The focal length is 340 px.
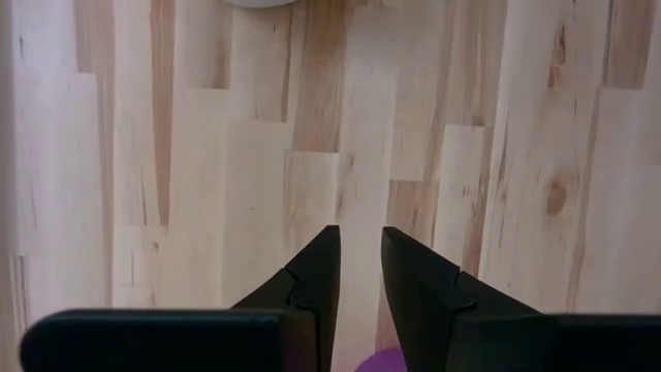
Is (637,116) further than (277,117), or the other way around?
(637,116)

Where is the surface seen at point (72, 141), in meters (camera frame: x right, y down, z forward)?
(-0.207, -0.040, 0.263)

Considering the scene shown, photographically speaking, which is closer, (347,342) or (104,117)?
(104,117)

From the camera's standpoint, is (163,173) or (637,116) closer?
(163,173)

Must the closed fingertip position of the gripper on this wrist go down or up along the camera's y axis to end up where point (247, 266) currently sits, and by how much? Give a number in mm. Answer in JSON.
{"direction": "down", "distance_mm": 45}

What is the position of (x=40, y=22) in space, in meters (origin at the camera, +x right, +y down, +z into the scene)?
(-0.224, -0.129, 0.253)

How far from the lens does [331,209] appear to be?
28.5 centimetres

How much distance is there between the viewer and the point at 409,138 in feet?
0.933

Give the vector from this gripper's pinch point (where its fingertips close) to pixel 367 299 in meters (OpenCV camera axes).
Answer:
(0.020, 0.077, 0.185)

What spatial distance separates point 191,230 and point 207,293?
0.056 metres

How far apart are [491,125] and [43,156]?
369mm

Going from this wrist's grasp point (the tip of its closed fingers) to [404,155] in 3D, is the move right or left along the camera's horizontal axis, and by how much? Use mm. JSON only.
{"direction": "right", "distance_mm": 51}

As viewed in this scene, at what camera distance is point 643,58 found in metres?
0.293

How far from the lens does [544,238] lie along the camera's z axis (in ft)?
0.990

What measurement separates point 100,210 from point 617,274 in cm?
46.2

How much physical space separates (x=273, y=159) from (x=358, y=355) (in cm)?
19.0

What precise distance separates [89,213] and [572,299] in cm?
43.3

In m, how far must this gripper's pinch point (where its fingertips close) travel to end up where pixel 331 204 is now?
0.176

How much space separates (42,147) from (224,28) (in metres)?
0.172

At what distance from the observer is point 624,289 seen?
312 millimetres

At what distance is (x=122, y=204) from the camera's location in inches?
10.66

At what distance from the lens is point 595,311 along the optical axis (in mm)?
312

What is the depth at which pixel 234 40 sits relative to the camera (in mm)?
266

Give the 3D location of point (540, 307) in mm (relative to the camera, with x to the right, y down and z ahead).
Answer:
(193, 108, 308)

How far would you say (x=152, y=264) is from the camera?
0.277m
